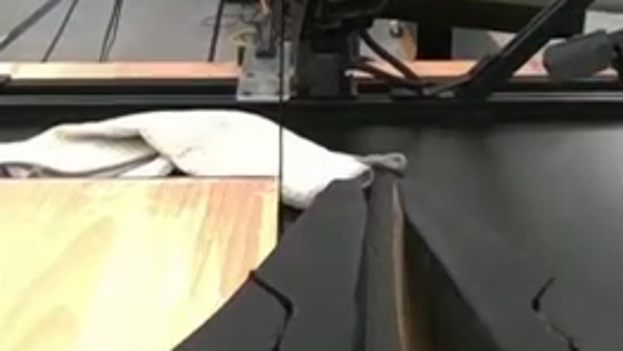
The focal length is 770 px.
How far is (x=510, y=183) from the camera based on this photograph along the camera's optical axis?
606 mm

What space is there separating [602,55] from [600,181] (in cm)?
22.4

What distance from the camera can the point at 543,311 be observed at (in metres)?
0.069

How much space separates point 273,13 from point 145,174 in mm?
241

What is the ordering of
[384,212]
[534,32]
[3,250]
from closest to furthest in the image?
[3,250] < [384,212] < [534,32]

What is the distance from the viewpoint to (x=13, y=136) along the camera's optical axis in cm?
68.5

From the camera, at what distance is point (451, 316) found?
79 millimetres

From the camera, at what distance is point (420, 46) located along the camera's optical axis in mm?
991

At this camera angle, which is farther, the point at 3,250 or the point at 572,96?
the point at 572,96

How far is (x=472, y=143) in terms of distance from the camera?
0.676m

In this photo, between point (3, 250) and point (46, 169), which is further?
point (46, 169)

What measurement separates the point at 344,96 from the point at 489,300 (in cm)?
67.7

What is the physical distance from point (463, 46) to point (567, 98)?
0.272m

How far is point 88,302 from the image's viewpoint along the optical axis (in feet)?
1.307

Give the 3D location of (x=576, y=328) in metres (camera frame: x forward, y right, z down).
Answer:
(0.066, 0.022, 0.013)

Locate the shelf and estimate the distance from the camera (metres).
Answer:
(65, 273), 0.420 metres

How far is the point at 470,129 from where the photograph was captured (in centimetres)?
70.3

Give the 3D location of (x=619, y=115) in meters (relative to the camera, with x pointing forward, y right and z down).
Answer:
(0.734, 0.295, -0.059)
